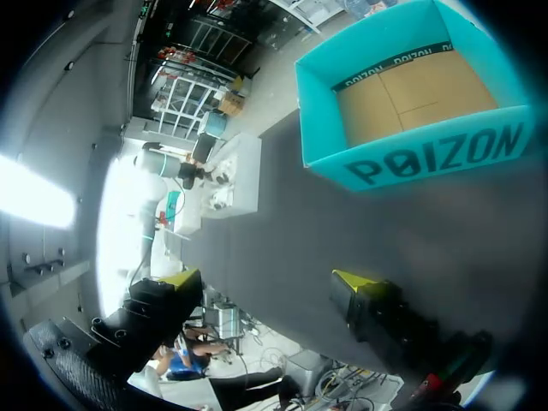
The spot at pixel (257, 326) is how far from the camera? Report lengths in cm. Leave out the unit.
169
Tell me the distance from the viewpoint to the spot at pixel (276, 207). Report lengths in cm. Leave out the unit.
55
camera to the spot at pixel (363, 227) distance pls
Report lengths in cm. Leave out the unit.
32
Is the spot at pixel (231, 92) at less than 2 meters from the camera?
nope
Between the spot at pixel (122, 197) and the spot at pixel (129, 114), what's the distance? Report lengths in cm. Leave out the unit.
235
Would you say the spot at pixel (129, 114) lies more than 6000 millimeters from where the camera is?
nope
